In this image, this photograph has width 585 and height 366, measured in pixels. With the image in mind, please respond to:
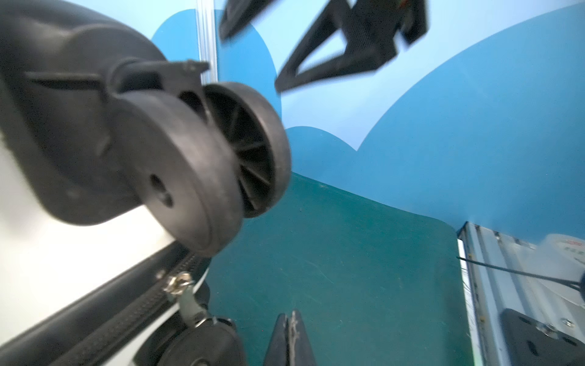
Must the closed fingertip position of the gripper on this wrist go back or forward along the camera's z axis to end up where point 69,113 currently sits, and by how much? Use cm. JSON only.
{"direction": "back", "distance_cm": 2.2}

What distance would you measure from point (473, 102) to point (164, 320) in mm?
459

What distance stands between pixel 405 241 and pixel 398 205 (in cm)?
13.6

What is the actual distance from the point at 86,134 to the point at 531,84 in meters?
0.49

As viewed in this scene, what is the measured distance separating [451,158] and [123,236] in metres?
0.46

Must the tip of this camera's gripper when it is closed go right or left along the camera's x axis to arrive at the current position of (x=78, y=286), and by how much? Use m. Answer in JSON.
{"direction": "left", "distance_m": 0.081}

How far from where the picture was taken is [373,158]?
41.6 cm

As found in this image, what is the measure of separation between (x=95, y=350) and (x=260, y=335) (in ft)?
0.42

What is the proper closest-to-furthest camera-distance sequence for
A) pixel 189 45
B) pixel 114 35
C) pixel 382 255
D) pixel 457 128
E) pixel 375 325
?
1. pixel 114 35
2. pixel 375 325
3. pixel 382 255
4. pixel 457 128
5. pixel 189 45

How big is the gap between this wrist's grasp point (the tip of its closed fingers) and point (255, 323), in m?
0.12

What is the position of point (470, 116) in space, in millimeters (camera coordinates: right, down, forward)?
(293, -117, 330)

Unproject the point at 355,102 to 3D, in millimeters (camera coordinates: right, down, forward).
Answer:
(127, -163, 391)

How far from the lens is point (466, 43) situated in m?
0.30

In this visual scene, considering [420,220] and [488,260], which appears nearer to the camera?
[488,260]

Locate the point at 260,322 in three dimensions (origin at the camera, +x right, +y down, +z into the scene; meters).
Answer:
(-0.027, 0.113, 0.192)

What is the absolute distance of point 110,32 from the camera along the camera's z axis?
7.8cm

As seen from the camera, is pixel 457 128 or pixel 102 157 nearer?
pixel 102 157

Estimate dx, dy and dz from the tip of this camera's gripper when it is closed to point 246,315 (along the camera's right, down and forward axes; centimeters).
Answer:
(-4.1, 5.8, 10.1)

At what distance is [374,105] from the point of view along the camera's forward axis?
14.89 inches

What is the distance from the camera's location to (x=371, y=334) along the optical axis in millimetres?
194

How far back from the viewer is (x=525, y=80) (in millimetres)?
291

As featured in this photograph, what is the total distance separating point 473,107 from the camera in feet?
1.06

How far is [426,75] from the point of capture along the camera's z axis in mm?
331

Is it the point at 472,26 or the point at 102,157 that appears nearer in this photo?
the point at 102,157

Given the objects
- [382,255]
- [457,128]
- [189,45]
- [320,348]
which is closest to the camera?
[320,348]

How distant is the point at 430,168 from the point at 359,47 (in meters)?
0.34

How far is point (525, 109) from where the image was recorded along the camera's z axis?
0.995ft
